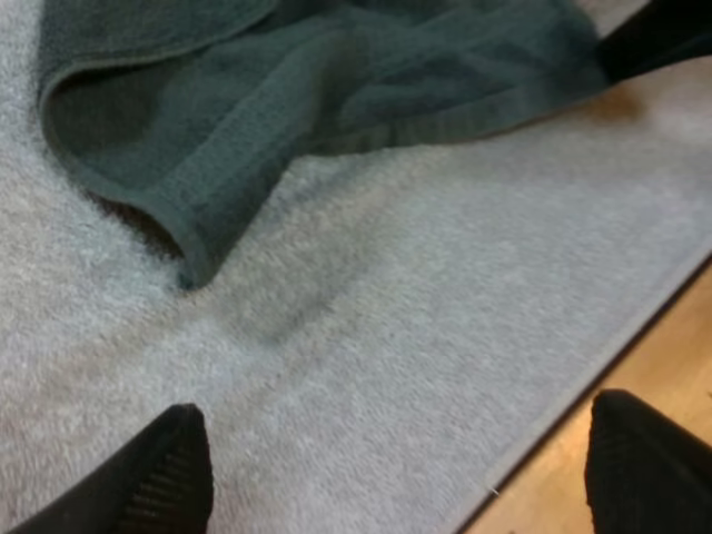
Please report the distance between the lens and the spot at pixel 602,17.
roughly 41.3 centimetres
Guess how far the spot at pixel 510,376 is from the lens.
roughly 32.3 centimetres
Does the spot at pixel 48,125 lie beyond 60 centimetres of the camera?
no
Tell me the distance from the camera to the spot at pixel 241,110.
roughly 29.8 centimetres
Depth of the spot at pixel 68,96 from the viewer?
roughly 28.0 centimetres
